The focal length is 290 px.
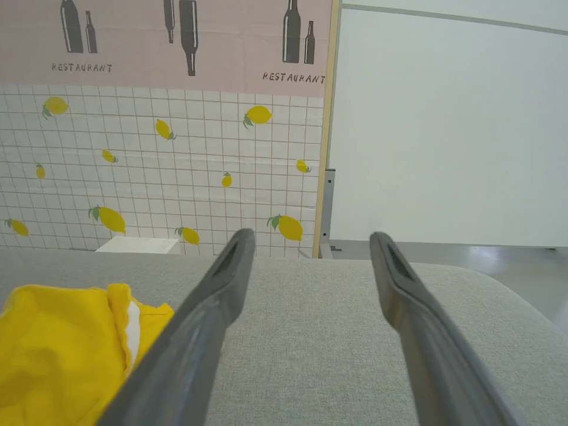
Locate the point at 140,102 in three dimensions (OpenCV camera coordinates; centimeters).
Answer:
(-40.5, -31.3, 83.8)

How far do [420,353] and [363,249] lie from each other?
3.630 feet

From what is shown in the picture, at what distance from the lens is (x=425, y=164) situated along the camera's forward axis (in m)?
0.992

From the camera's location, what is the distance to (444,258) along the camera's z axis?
1.147m

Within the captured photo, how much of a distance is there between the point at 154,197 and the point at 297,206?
0.454 metres

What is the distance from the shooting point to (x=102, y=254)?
18.64 inches

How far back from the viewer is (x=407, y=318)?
0.242 feet

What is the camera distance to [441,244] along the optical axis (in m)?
1.110

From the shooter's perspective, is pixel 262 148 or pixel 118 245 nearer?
pixel 262 148

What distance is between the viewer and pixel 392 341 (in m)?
0.299

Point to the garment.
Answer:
(35, 349)

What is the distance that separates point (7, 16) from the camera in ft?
2.509

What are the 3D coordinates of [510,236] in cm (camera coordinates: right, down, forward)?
(88.1, 9.1, 107.0)

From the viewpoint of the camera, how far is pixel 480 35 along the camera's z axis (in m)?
0.835

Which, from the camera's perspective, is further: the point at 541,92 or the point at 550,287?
the point at 550,287

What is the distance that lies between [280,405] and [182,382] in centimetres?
21.1

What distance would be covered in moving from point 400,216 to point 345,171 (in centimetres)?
28.0

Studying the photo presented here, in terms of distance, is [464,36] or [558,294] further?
[558,294]
